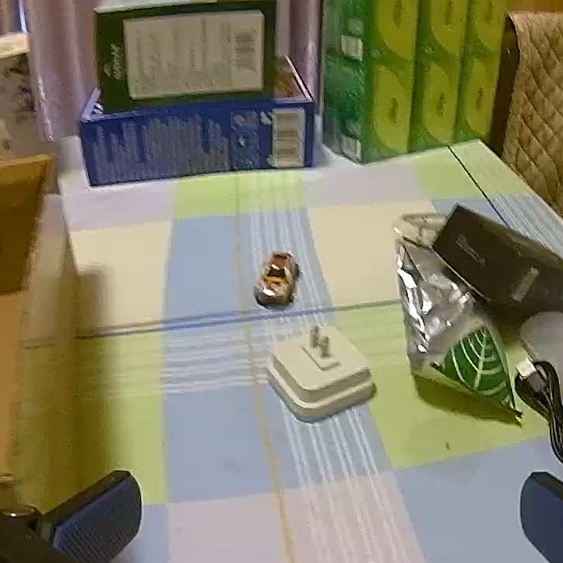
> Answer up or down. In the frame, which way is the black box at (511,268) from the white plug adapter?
Up.
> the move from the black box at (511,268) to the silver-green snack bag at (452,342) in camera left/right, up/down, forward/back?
Left by 4.6 cm, down by 5.5 cm, back by 0.1 cm.
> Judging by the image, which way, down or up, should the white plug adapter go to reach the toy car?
Up.
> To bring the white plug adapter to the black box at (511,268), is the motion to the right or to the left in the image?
Right.
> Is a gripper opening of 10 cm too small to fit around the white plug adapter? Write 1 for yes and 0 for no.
0
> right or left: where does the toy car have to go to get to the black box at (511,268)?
Right.
